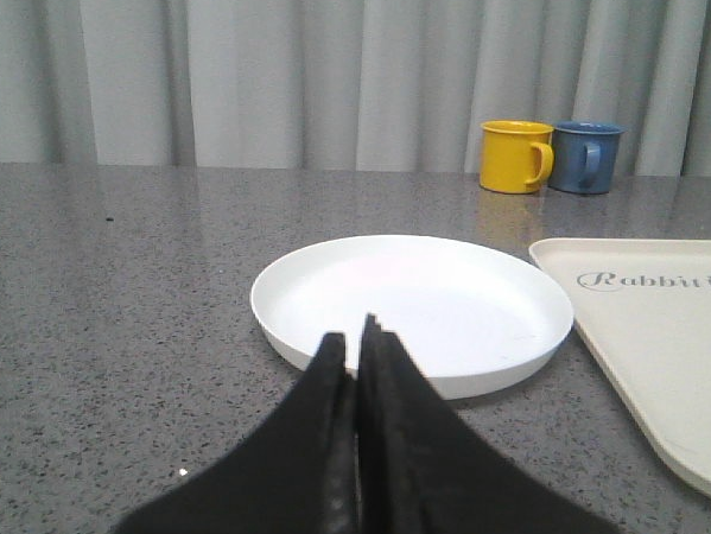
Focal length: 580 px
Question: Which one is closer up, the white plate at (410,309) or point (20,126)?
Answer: The white plate at (410,309)

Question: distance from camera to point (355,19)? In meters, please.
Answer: 0.658 m

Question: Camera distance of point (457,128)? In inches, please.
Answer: 27.8 in

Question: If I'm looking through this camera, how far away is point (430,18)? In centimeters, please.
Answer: 66.0 cm

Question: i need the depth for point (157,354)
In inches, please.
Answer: 12.4 in

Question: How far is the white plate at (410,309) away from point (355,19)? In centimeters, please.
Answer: 42.5 cm

